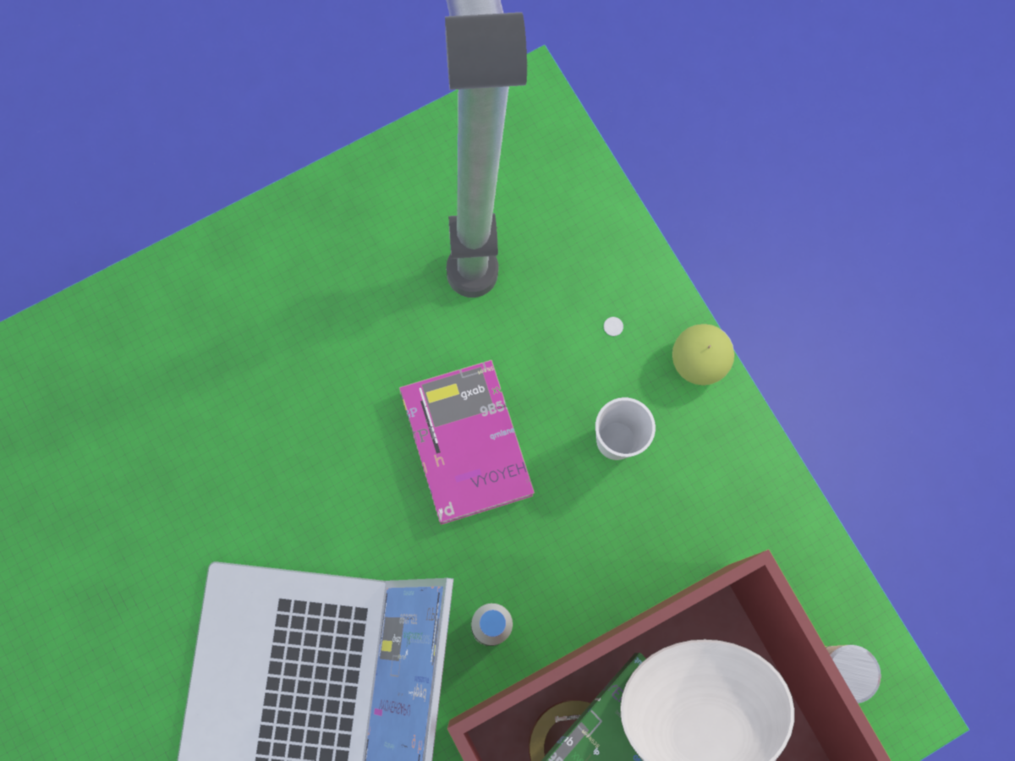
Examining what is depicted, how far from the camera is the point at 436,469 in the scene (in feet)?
5.248

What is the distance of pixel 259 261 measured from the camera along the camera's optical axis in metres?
1.683

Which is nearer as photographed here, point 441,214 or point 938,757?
point 441,214

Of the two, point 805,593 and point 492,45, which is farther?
point 805,593

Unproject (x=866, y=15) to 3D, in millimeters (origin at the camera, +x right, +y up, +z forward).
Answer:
(797, 810, 2826)

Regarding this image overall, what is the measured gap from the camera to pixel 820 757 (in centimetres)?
156.6

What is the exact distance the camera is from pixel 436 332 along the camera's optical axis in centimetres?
167.0

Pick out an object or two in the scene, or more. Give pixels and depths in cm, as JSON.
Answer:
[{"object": "bowl", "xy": [707, 705], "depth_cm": 142.2}, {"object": "cup", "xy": [624, 429], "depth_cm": 164.6}]

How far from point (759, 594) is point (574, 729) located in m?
0.274

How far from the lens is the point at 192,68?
9.008 feet

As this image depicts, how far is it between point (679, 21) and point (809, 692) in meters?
1.751

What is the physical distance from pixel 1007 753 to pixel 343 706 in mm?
1541

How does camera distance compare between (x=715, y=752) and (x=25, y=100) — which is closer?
(x=715, y=752)

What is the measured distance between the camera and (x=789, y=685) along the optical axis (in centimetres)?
156.9

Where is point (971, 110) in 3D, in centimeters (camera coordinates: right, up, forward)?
(101.5, 59.1, 278.5)

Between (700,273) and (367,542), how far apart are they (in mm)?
1296

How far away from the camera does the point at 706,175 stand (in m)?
2.731

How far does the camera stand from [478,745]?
155.5 centimetres
